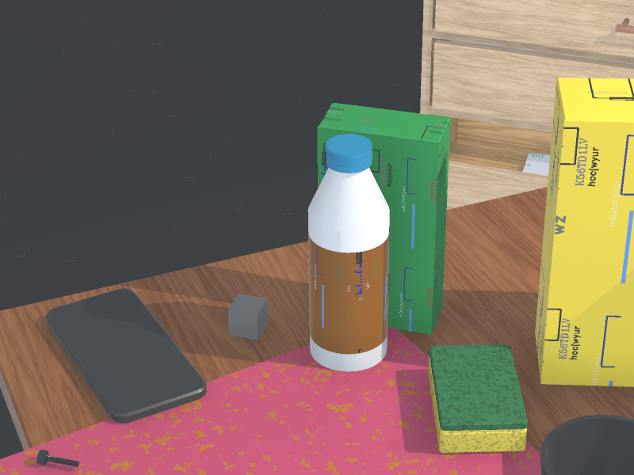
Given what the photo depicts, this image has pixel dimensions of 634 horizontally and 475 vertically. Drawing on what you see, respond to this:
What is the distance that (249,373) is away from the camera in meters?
1.019

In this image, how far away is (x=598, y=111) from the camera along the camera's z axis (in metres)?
0.909

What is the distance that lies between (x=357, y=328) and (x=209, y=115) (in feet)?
6.267

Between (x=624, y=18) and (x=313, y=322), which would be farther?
(x=624, y=18)

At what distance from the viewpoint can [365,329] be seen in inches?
39.53

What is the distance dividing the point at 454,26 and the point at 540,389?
1269mm

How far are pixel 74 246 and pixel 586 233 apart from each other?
5.364 feet

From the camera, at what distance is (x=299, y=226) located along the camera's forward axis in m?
2.520

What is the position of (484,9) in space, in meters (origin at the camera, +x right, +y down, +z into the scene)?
(0.247, -0.337, 2.170)

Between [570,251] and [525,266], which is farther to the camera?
[525,266]

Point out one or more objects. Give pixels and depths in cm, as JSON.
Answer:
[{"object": "sponge", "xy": [476, 399], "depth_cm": 95.2}, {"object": "bottle", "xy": [348, 260], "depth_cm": 97.1}]

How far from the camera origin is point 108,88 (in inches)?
117.36

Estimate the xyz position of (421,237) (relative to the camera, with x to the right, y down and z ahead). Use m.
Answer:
(0.072, 0.000, 1.017)

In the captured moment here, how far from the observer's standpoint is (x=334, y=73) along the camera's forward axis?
3.031 meters

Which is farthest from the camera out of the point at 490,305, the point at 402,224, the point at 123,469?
the point at 490,305

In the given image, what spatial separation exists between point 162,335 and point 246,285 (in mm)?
97

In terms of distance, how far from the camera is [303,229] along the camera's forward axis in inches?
98.77

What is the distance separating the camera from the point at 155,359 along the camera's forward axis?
3.346 feet
